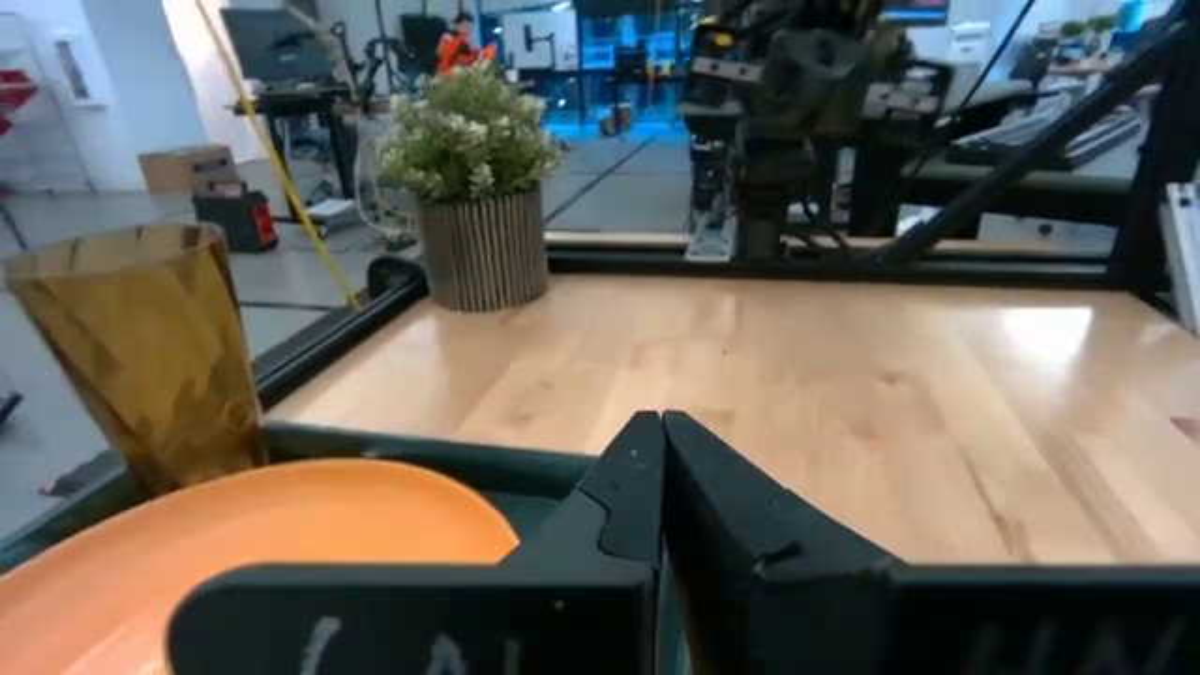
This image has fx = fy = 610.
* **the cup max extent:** 0.144 meters
